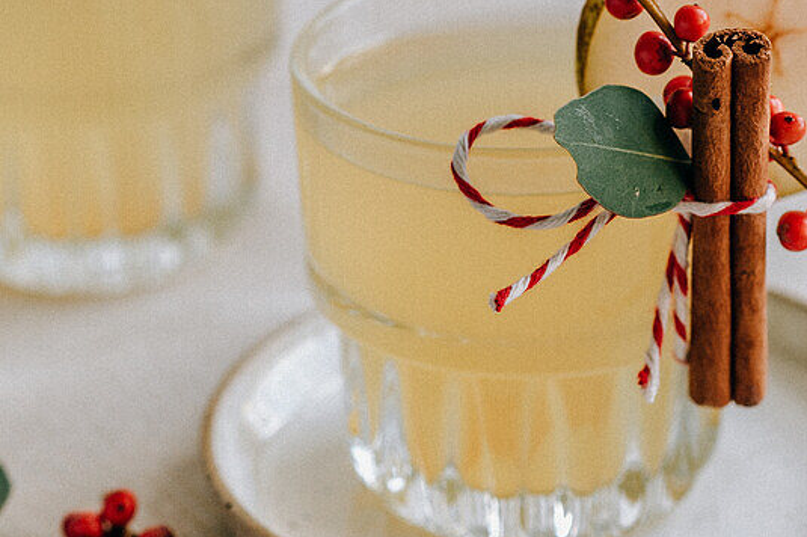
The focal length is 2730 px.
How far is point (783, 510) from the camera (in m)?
0.604
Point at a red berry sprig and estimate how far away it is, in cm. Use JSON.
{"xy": [678, 42], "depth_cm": 52.6}
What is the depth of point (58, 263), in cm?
75.2
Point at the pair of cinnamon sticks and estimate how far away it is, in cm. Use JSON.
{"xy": [732, 236], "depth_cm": 54.9}
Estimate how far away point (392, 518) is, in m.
0.610
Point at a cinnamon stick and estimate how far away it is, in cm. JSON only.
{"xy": [748, 222], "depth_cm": 54.5}
